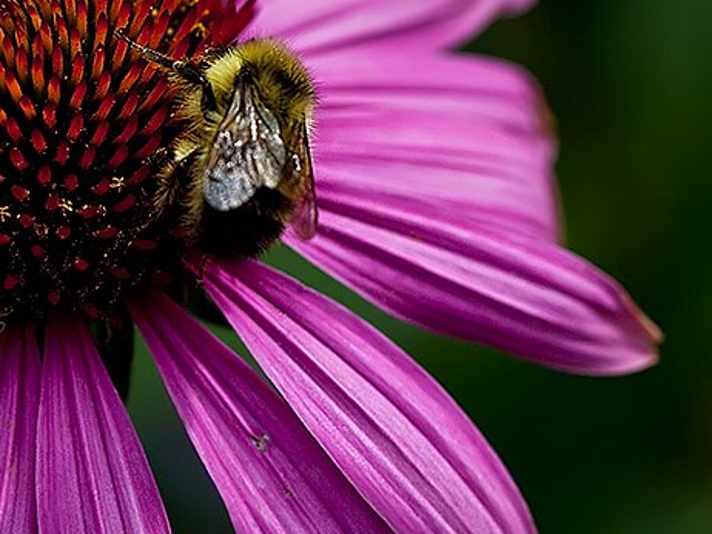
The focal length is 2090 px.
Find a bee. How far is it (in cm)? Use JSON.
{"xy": [241, 146], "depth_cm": 12.7}
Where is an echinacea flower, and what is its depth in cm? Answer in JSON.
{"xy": [60, 273], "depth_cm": 13.4}
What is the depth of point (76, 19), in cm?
14.1
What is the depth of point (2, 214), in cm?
13.5
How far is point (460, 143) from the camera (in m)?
0.148
